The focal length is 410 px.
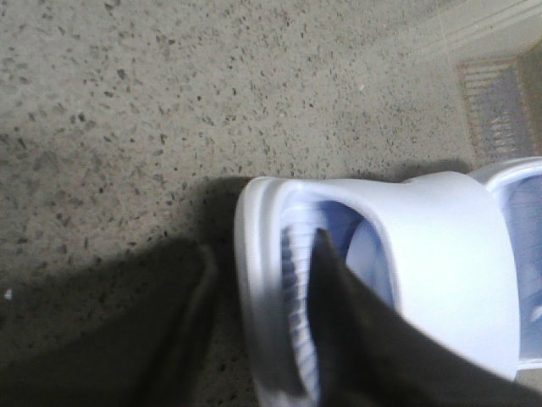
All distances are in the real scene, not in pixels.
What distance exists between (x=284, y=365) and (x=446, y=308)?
71 mm

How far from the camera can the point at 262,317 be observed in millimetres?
115

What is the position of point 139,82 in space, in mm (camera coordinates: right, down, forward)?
(-43, -33, 136)

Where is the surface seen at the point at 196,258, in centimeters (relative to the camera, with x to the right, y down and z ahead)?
(-2.0, 2.0, 11.2)

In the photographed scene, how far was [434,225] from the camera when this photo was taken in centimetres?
16.1

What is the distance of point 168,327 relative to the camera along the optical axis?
0.078m

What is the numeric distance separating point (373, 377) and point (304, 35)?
0.177 meters

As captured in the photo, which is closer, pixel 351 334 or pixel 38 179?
pixel 351 334

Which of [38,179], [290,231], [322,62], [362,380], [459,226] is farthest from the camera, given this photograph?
[322,62]

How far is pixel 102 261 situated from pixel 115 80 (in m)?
0.056

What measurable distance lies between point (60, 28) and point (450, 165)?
275mm

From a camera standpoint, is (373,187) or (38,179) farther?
(373,187)

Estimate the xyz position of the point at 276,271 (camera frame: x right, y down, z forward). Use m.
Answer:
(0.001, 0.025, 0.117)

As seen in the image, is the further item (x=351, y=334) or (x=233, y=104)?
(x=233, y=104)

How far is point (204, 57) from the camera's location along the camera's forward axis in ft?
0.521

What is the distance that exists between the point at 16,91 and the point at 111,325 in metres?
0.069

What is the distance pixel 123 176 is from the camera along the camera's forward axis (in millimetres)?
125

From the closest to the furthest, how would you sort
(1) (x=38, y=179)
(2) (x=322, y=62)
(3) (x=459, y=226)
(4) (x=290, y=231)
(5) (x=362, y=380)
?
(5) (x=362, y=380) < (1) (x=38, y=179) < (4) (x=290, y=231) < (3) (x=459, y=226) < (2) (x=322, y=62)

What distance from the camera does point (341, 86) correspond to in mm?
226

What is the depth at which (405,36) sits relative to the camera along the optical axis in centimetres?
30.4

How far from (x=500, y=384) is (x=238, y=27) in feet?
0.514

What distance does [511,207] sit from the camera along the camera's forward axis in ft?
0.763

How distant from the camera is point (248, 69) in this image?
0.175m
